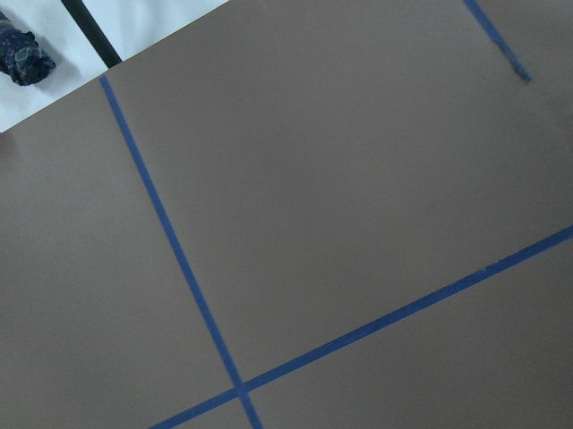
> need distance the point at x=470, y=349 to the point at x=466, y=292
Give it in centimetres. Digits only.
5.2
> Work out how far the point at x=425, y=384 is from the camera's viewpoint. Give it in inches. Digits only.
15.5
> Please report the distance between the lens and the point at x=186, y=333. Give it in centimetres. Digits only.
43.9
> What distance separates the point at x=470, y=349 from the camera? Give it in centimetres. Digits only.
39.0
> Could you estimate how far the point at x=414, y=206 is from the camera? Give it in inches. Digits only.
16.4
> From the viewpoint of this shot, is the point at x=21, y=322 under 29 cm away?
no
